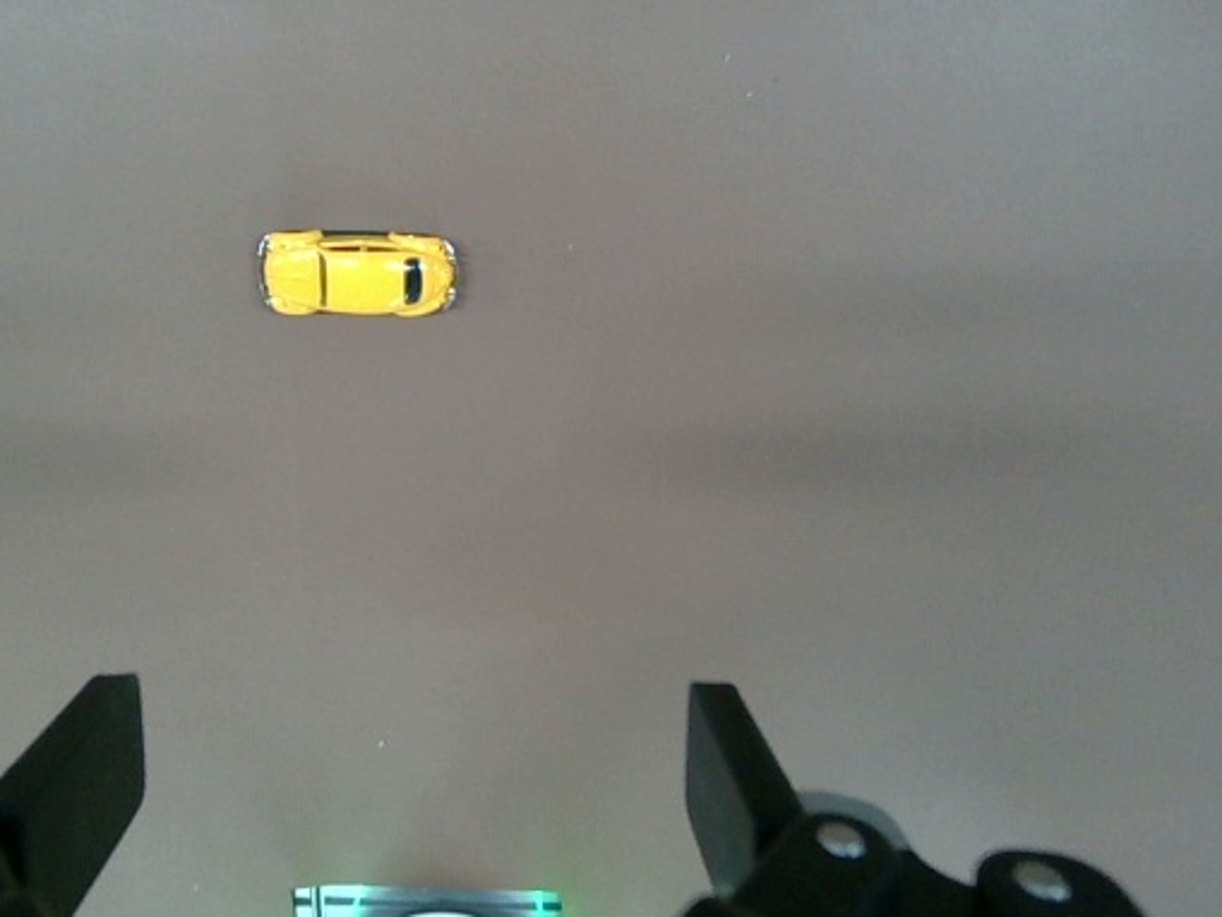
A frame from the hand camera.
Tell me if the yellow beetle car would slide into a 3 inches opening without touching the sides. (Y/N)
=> Y.
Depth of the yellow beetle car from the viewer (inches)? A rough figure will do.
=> 20
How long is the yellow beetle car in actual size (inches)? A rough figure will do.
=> 4
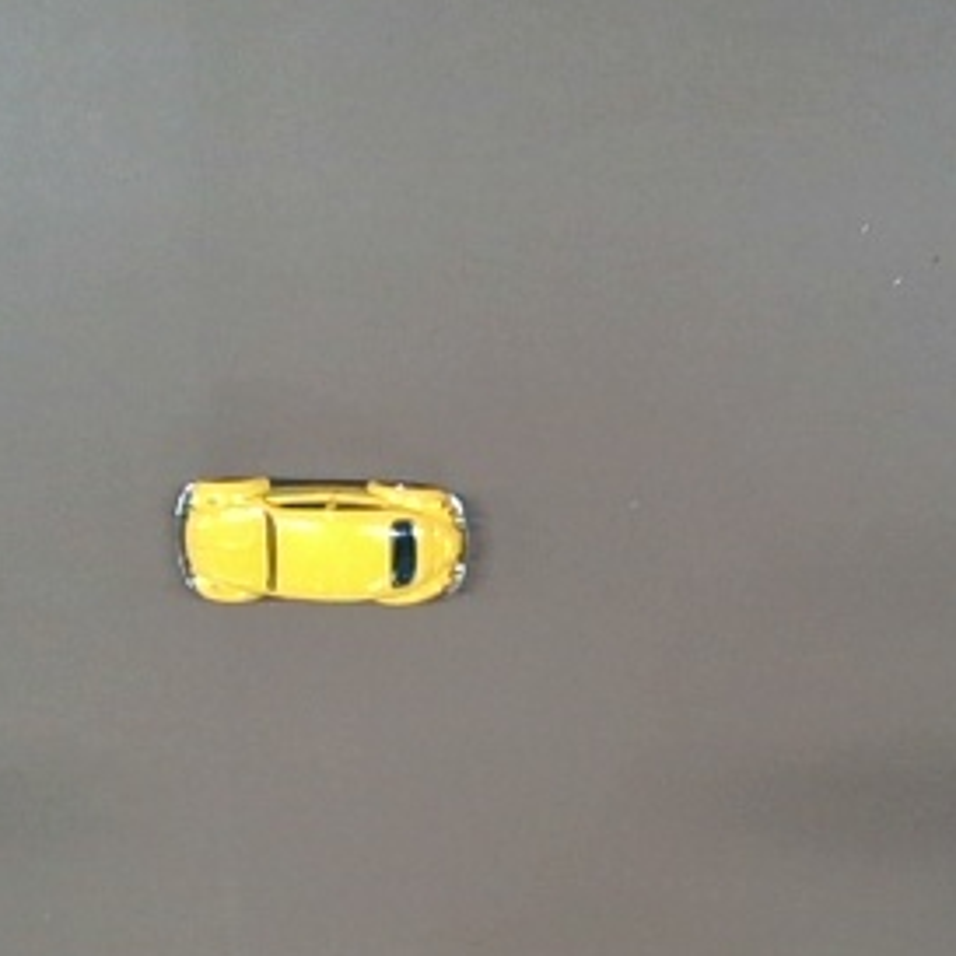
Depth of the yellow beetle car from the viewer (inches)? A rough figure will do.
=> 20
